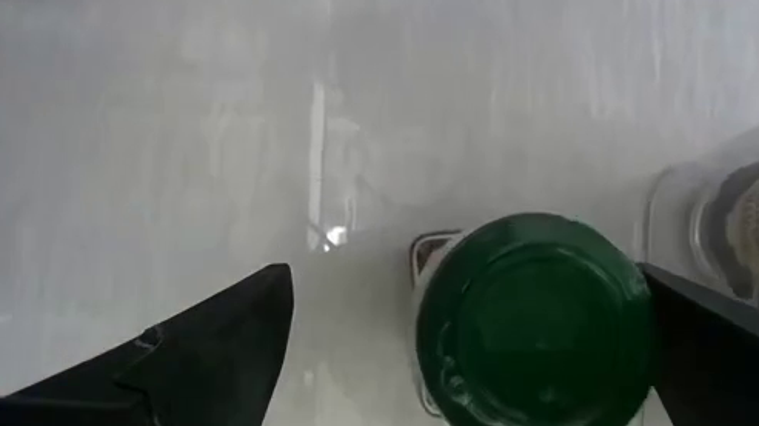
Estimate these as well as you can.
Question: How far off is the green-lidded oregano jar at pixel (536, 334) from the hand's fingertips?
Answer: Close to 28 mm.

